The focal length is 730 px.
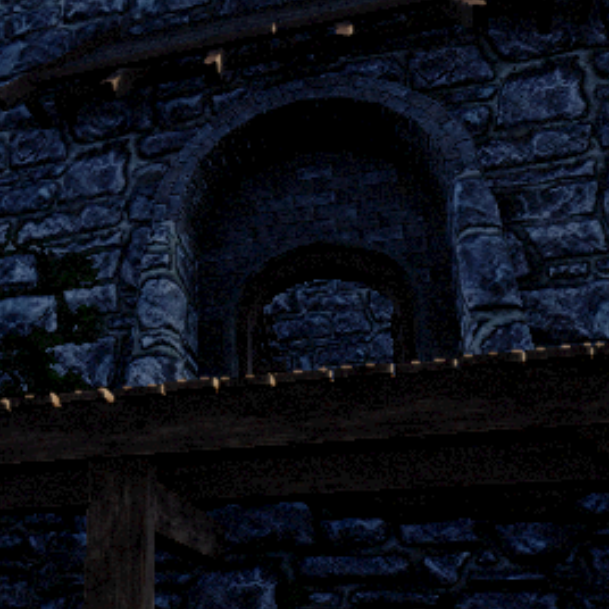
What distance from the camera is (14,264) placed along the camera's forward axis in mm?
8071

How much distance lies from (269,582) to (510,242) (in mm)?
3906

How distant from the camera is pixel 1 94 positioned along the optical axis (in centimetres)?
791

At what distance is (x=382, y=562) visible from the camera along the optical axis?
5.85 meters

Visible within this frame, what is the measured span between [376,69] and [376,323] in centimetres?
803

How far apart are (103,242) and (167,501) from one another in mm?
4194

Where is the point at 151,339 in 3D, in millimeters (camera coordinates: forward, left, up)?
(7202, 1575, -379)

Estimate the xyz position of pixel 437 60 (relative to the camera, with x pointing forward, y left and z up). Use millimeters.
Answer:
(8417, -1293, 2472)

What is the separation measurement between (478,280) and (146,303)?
3.19 m

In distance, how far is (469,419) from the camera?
377 centimetres

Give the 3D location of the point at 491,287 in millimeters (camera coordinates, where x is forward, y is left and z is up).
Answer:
(6988, -1618, 90)

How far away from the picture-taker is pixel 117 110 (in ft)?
28.9

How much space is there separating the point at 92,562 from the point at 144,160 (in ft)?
18.6

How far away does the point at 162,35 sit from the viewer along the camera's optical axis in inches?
350

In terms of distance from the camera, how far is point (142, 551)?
3.71 m

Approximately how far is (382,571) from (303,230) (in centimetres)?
423

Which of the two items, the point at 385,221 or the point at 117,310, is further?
the point at 385,221

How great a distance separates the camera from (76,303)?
7741 millimetres

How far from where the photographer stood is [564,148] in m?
7.75
